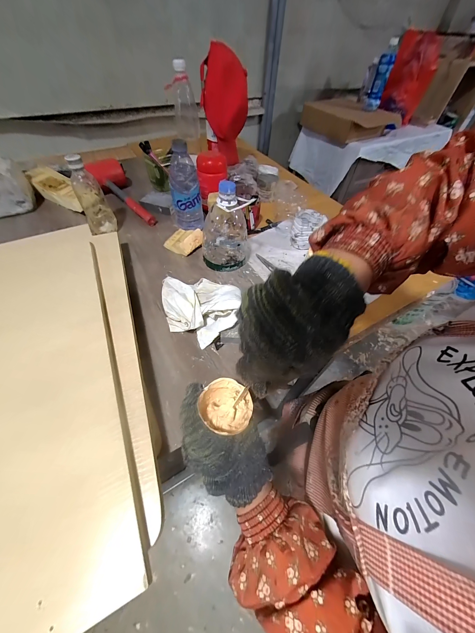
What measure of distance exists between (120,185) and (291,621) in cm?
92.9

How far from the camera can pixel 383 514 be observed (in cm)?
15.1

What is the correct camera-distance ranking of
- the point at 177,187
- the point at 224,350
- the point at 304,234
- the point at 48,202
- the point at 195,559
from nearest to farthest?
the point at 224,350 < the point at 177,187 < the point at 304,234 < the point at 48,202 < the point at 195,559

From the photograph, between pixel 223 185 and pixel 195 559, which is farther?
pixel 195 559

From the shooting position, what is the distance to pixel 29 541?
206 mm

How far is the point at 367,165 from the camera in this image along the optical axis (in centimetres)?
110.1

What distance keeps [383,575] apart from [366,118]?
1517 mm

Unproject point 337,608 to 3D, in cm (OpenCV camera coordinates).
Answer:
(8.0, 23.4, 17.8)

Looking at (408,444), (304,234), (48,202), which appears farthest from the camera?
(48,202)

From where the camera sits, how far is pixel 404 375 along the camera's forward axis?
0.20 meters

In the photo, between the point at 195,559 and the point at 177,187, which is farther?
the point at 195,559

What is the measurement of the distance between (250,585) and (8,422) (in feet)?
1.02

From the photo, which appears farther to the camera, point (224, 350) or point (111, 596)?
point (224, 350)

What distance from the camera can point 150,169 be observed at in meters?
0.66

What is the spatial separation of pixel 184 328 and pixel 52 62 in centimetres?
109.4

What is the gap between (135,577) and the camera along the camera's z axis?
0.19 m

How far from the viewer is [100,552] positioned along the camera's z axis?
203 mm

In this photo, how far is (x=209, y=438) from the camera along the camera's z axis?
20.7 cm

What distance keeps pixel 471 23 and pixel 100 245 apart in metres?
2.00

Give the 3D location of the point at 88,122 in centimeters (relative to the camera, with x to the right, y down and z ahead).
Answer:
(-56.2, -73.1, 83.6)

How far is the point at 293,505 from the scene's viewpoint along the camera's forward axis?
23.9cm

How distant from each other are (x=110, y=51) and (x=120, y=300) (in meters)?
0.86

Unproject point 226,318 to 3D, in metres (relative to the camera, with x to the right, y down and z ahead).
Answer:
(-0.018, 0.004, 0.383)
